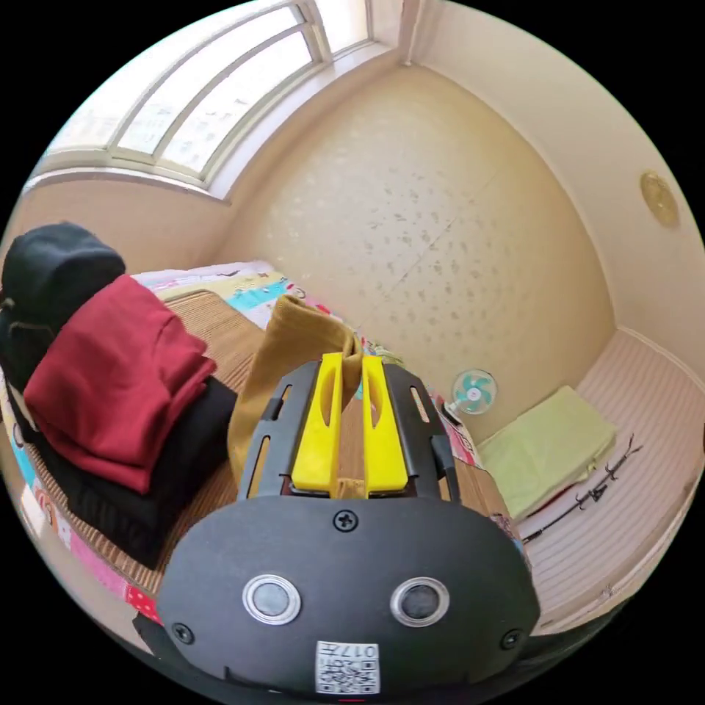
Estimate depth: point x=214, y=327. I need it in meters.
Depth: 0.730 m.
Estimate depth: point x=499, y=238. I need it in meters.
Depth: 1.385 m.
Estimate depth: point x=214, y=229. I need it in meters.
Depth: 1.301 m.
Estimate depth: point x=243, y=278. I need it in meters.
Depth: 1.173 m.
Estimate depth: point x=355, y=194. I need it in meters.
Depth: 1.370 m.
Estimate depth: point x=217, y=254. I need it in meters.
Depth: 1.541 m.
